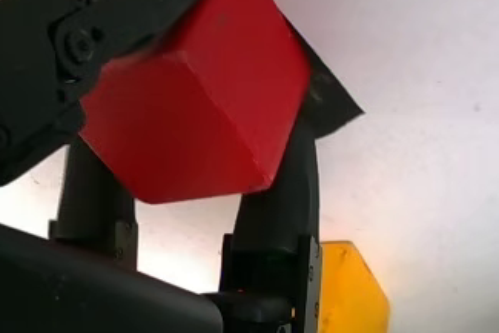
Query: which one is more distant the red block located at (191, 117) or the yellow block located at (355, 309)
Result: That's the yellow block.
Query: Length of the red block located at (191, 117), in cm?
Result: That's around 6.3 centimetres.
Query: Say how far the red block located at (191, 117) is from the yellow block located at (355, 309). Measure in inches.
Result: It comes to 5.2 inches.
